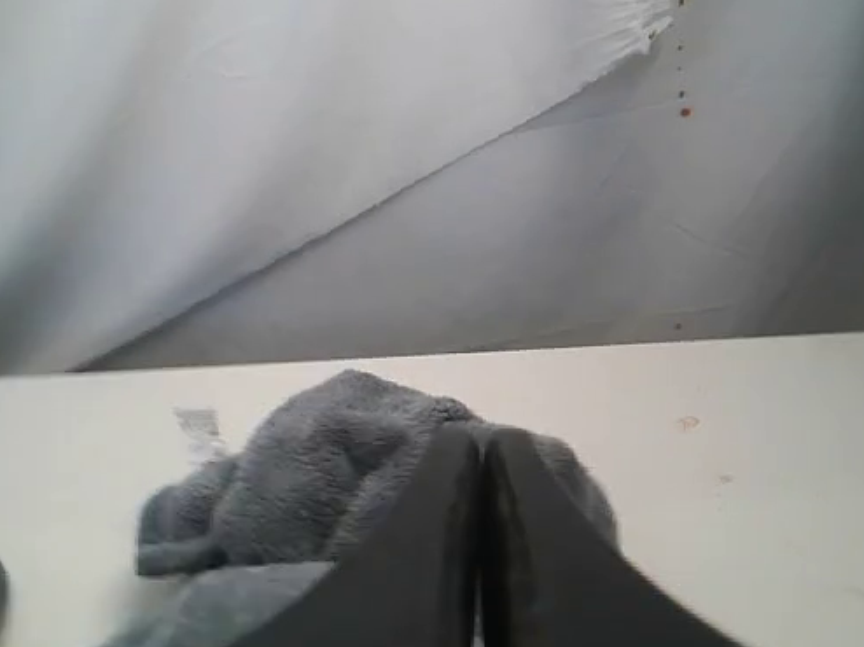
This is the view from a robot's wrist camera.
Question: How much space is there between your fingertips and the towel @ x=315, y=473? Tell me briefly.
Answer: The gap is 32.8 cm.

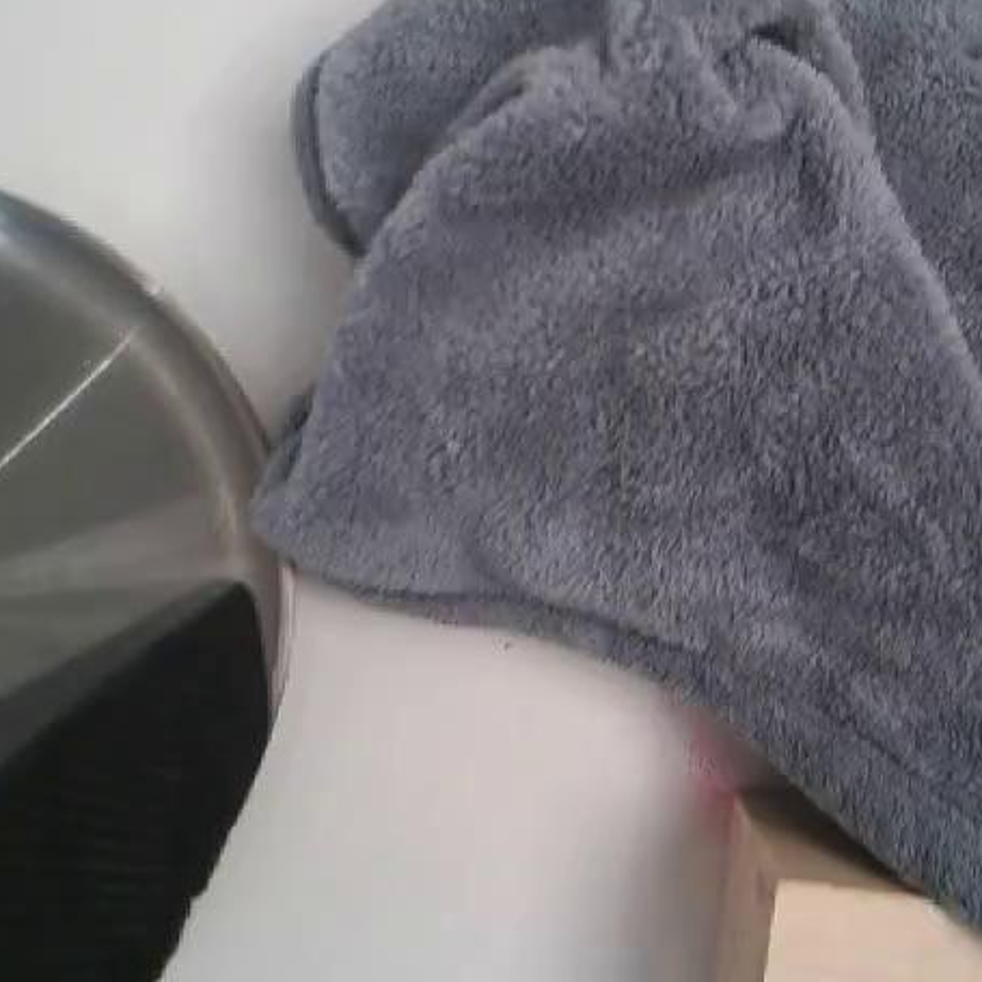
Question: How much space is there between your fingertips and the cube? Tell me briefly.
Answer: The gap is 15.2 cm.

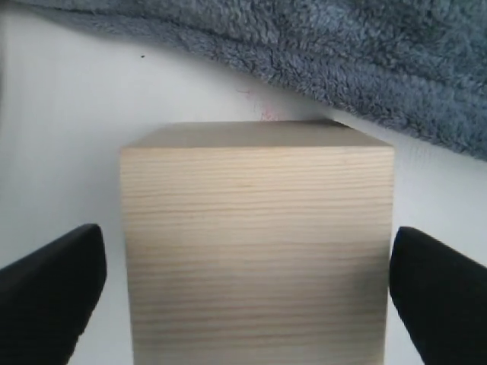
Question: How much space is there between your fingertips and the towel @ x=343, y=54? Tell me briefly.
Answer: The gap is 8.3 cm.

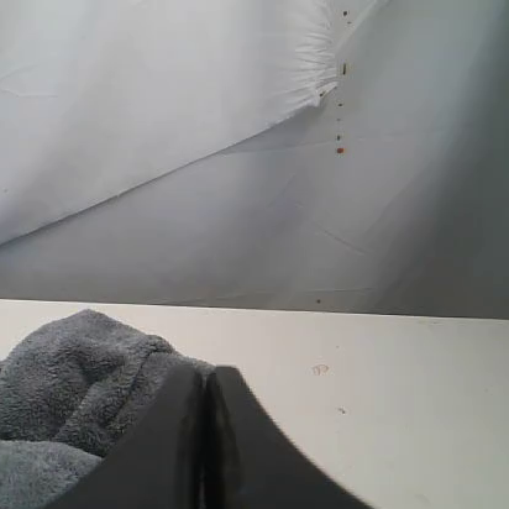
Question: How much space is there between your fingertips and the towel @ x=61, y=383? Tell me briefly.
Answer: The gap is 32.7 cm.

